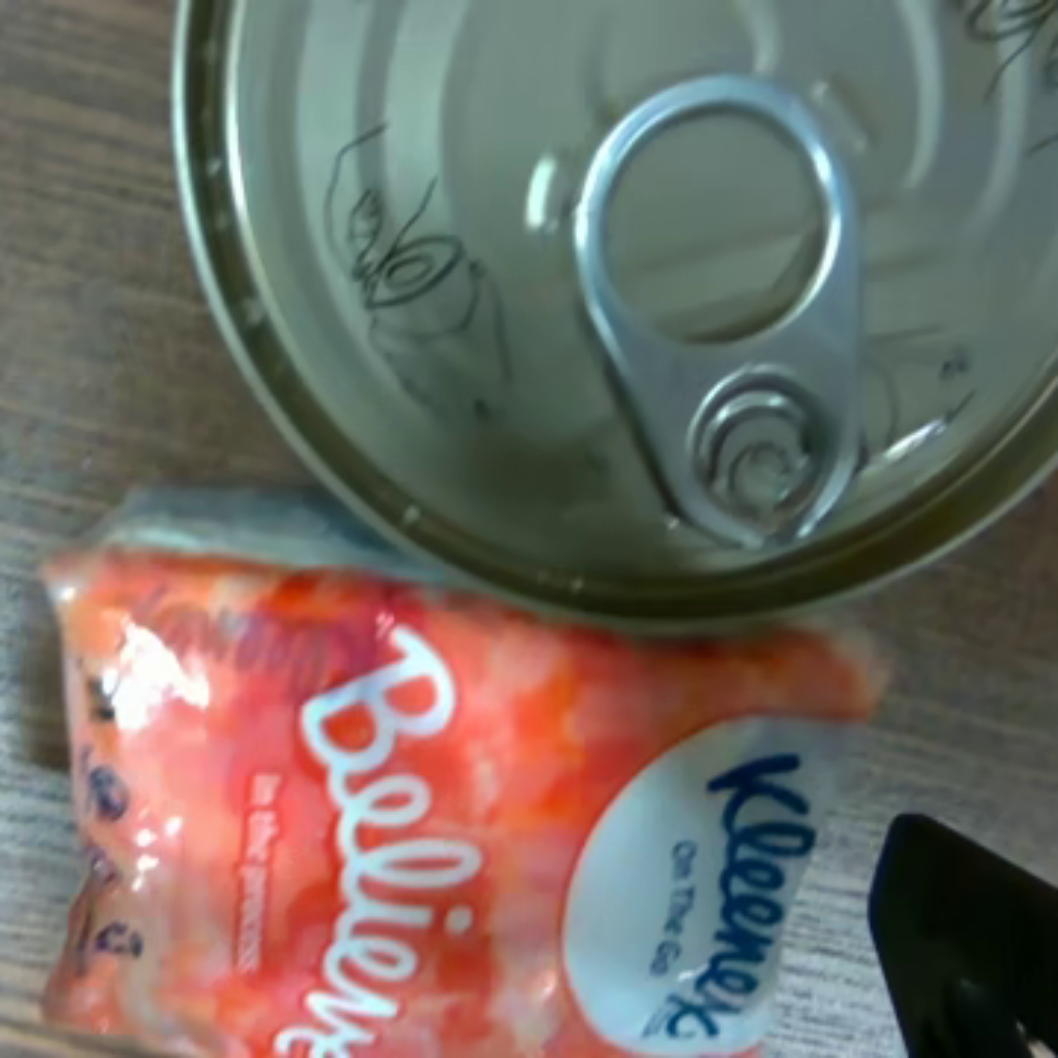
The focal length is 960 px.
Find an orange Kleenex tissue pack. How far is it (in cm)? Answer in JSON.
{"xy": [456, 809], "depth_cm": 7.7}
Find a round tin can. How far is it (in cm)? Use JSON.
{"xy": [706, 280], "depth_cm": 7.2}
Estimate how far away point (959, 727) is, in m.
0.12
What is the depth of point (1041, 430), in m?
0.07
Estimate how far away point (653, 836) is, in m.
0.08
